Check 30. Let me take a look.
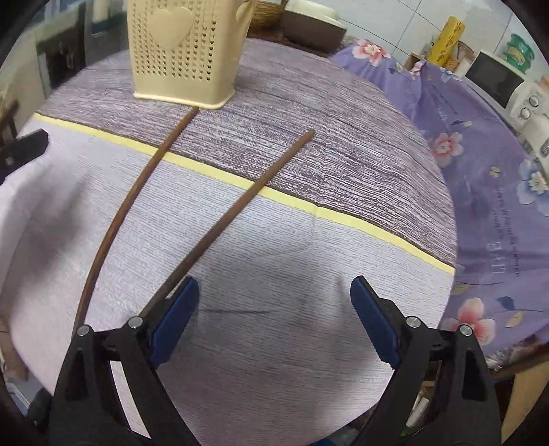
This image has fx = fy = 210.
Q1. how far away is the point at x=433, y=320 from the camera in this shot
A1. 5.5 inches

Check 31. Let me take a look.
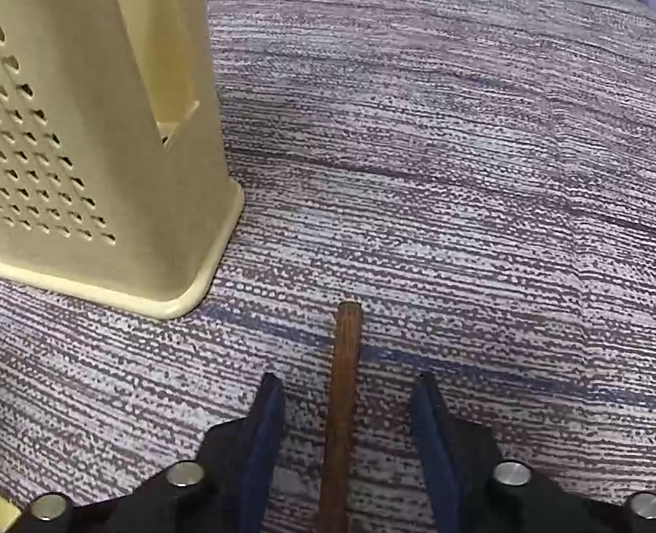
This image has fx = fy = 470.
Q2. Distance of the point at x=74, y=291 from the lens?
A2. 5.8 inches

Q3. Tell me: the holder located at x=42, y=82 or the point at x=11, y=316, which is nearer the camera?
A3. the holder located at x=42, y=82

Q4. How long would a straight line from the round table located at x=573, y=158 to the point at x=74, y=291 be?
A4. 8.3 inches

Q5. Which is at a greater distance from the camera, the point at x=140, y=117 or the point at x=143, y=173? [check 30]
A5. the point at x=140, y=117

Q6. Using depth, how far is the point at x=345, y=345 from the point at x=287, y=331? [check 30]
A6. 1.6 inches

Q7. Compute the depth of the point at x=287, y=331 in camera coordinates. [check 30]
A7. 4.5 inches

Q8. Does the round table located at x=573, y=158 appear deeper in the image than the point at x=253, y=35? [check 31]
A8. no

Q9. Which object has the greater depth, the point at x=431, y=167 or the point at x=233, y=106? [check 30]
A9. the point at x=431, y=167

